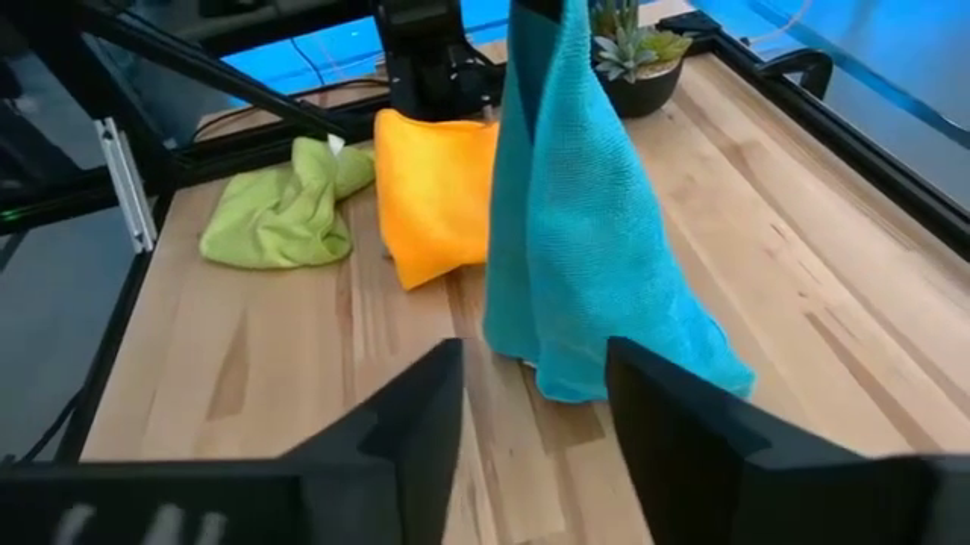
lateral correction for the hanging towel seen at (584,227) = 29 mm to the right
